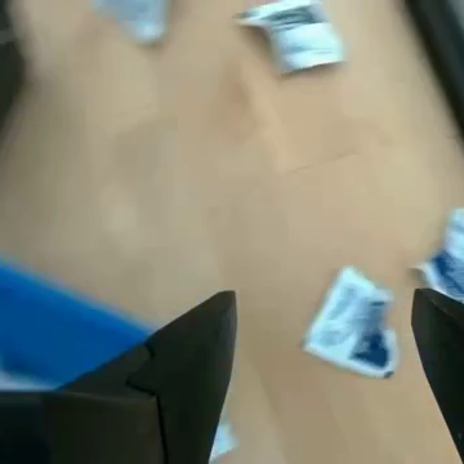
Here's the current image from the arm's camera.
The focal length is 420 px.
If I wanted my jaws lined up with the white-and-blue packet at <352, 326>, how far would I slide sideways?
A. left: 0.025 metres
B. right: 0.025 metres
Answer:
B. right: 0.025 metres
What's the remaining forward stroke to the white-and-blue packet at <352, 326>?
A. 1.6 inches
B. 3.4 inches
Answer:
B. 3.4 inches
